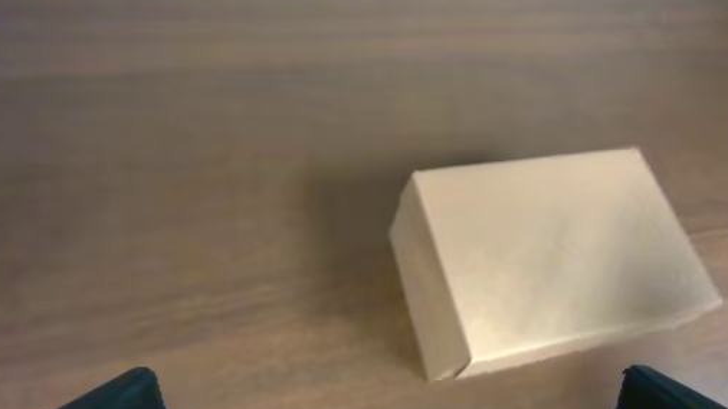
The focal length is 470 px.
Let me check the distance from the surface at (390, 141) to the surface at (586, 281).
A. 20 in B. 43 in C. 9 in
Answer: C. 9 in
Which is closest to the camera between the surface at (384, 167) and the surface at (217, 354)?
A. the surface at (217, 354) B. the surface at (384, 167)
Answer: A. the surface at (217, 354)
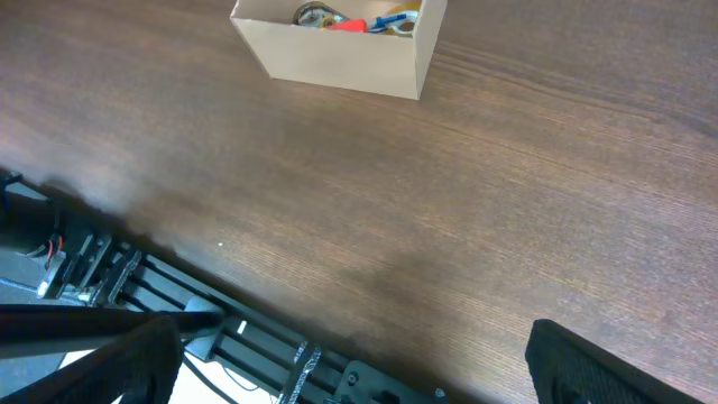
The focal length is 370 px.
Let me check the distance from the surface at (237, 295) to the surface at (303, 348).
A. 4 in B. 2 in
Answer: A. 4 in
